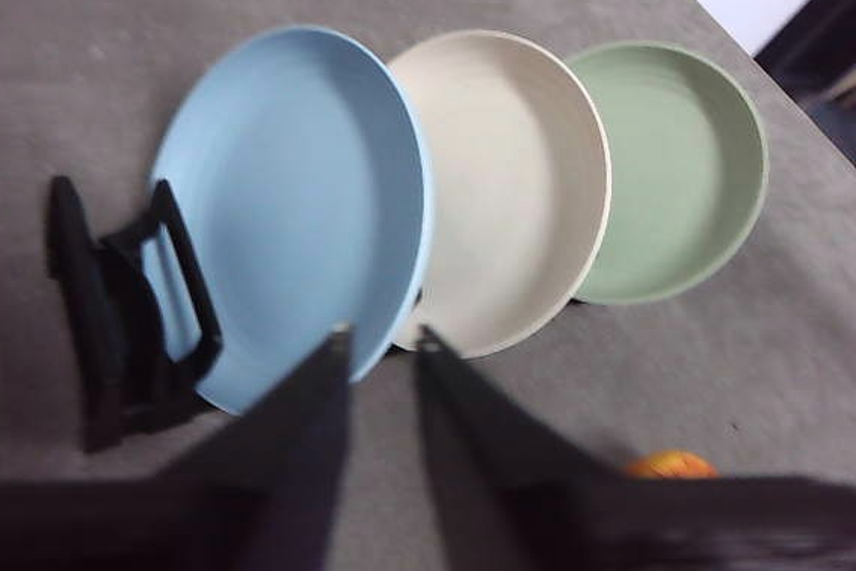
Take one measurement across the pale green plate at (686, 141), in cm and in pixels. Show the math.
Actual size ≈ 18.7 cm
Opposite edges: (664, 44), (674, 293)
Size in pixels = √((674 - 664)² + (293 - 44)²) = 249 px
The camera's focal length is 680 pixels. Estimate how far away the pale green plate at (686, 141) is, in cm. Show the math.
Depth = focal length × actual size / size in pixels = 680 × 18.7 / 249 = 51.1 cm
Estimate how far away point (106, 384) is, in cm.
30.1
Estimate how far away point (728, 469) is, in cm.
50.1
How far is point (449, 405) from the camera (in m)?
0.097
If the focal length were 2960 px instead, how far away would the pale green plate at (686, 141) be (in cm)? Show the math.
Depth = focal length × actual size / size in pixels = 2960 × 18.7 / 249 = 222.3 cm
